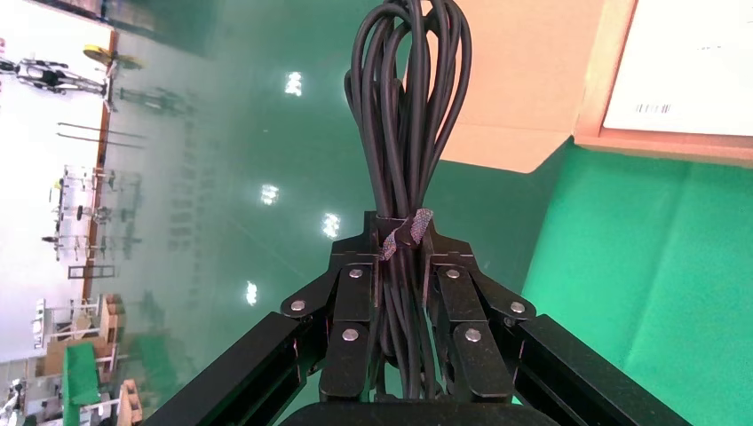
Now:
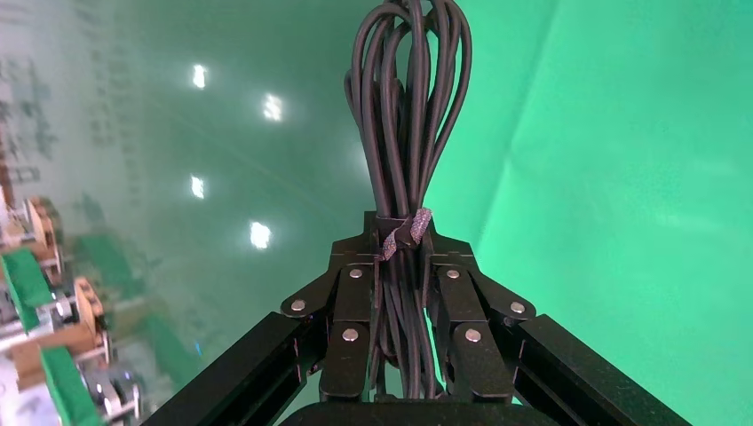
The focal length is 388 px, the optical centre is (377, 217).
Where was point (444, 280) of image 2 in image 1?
on the gripper
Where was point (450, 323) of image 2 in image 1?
on the gripper
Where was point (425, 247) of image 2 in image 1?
on the gripper
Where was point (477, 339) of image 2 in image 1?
on the gripper
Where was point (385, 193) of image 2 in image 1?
on the gripper
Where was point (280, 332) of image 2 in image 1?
on the gripper
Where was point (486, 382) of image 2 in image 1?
on the gripper
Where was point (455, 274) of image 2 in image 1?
on the gripper
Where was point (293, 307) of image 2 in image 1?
on the gripper
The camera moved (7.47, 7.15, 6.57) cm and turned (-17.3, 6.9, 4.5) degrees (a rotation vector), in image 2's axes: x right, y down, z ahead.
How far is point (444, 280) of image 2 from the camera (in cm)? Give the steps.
Same point in image 1: it moves with the camera, so can't triangulate
Estimated depth ≈ 11.9 cm
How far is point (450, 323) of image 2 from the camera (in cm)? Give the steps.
Same point in image 1: it moves with the camera, so can't triangulate
Estimated depth ≈ 9.9 cm
